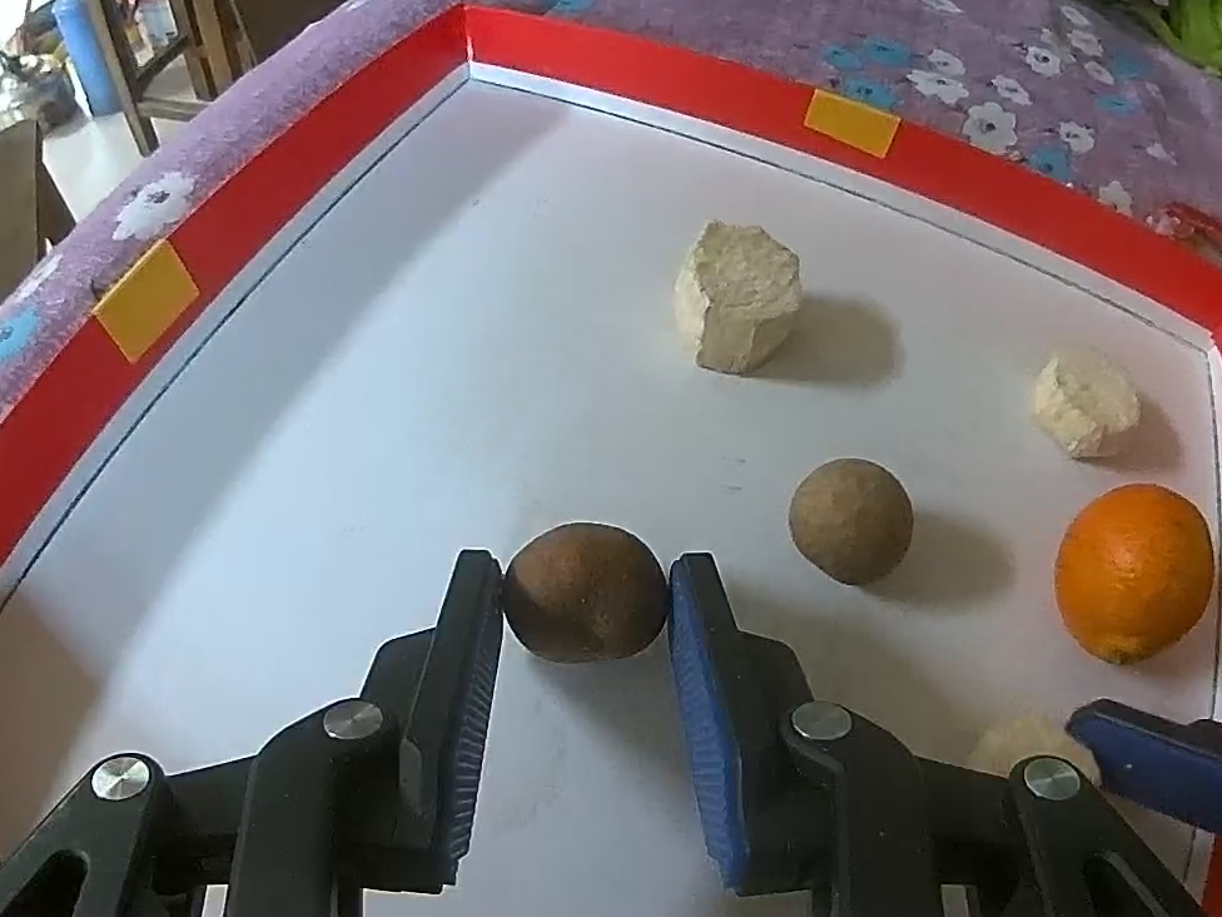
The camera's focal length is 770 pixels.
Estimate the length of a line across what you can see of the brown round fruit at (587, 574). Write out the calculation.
Real size ~ 2.3 cm
Endpoints: (587, 523), (587, 663)
Size in pixels = 663 - 523 = 140 px
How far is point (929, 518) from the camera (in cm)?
14.9
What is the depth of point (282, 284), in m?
0.181
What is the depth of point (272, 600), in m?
0.136
